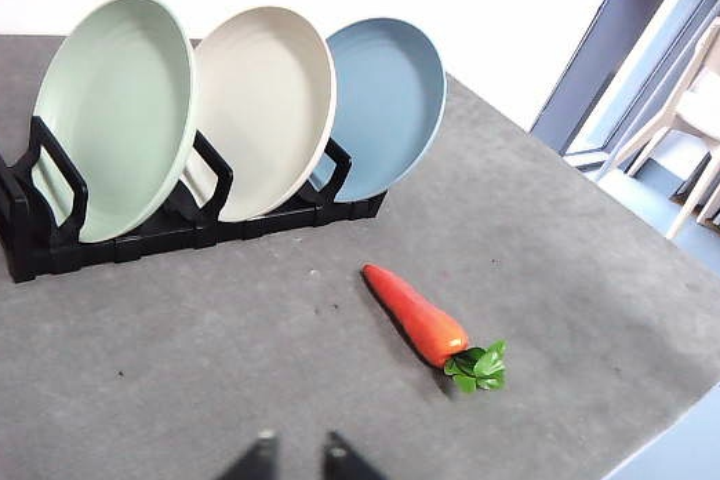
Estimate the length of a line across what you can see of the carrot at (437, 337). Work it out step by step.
Physical span ≈ 13.4 cm
Edges: (381, 302), (504, 379)
Span in pixels = sqrt((504 - 381)^2 + (379 - 302)^2) = 145 px
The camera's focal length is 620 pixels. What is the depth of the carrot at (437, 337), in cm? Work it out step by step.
Distance = focal length * physical span / span in pixels = 620 * 13.4 / 145 = 57.3 cm
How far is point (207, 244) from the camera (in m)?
0.586
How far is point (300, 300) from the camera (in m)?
0.576
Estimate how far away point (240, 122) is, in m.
0.606
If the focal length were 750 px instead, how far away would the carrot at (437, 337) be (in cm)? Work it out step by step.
Distance = focal length * physical span / span in pixels = 750 * 13.4 / 145 = 69.3 cm
